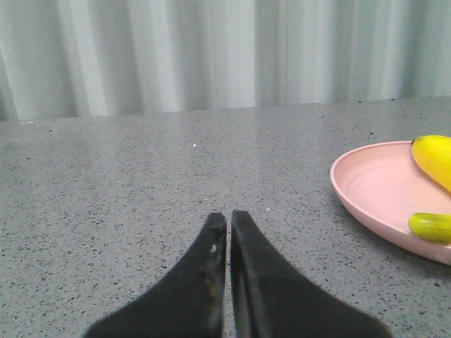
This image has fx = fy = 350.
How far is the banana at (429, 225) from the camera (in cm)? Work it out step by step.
Physical size ≈ 1.7 cm
Edges: (428, 241), (431, 213)
Size in pixels = √((431 − 428)² + (241 − 213)²) = 28 px
Distance from the camera = focal length × physical size ÷ size in pixels = 350 × 1.7 ÷ 28 = 21.2 cm
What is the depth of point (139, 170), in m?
0.422
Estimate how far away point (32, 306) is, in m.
0.225
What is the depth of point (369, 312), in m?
0.206
